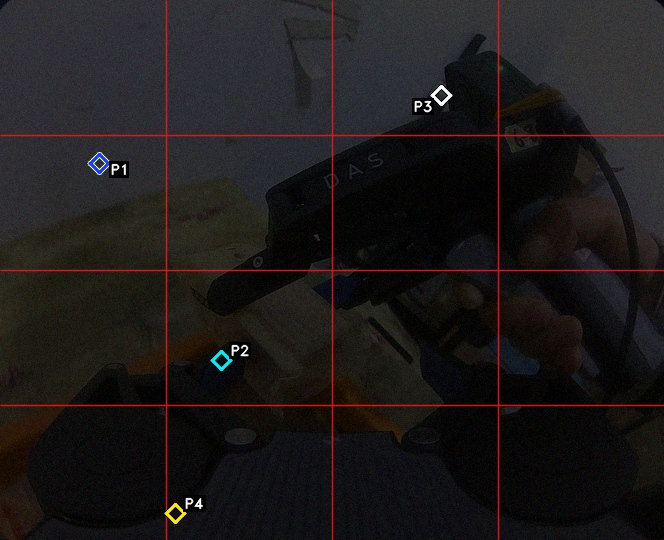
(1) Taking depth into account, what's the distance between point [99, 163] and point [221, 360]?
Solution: 35.4 centimeters
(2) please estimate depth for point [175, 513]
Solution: 3.6 centimeters
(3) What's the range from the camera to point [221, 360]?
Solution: 11.8 centimeters
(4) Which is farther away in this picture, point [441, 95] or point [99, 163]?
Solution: Point [441, 95]
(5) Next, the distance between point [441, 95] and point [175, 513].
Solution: 88.6 centimeters
